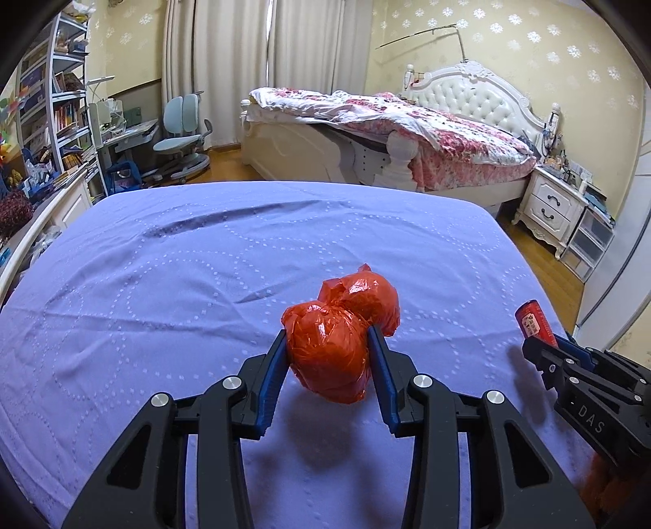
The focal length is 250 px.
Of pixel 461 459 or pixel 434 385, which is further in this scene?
pixel 461 459

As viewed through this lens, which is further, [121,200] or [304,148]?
[304,148]

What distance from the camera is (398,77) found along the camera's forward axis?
94.56 inches

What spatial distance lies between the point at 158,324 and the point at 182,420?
0.474 ft

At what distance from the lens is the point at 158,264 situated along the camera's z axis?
0.218 meters

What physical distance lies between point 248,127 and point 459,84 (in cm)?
215.9

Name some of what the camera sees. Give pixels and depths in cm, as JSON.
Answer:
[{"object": "purple bed", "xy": [162, 285], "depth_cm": 19.9}, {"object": "crumpled red bag", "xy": [332, 349], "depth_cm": 9.4}]

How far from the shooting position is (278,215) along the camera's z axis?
0.293m

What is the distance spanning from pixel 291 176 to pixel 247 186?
1072 millimetres

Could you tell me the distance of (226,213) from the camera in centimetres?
28.6

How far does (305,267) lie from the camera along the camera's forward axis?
22.9 cm

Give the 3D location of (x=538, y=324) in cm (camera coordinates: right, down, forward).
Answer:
(15.6, 3.7, 13.3)

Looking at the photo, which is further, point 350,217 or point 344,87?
point 344,87

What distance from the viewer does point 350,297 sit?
0.397ft

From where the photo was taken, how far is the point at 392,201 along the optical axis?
1.103 feet

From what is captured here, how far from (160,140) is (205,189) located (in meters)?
2.430

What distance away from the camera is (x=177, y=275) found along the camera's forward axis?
210mm

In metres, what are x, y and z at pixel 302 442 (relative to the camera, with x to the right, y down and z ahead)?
(-0.014, 0.097, 0.120)
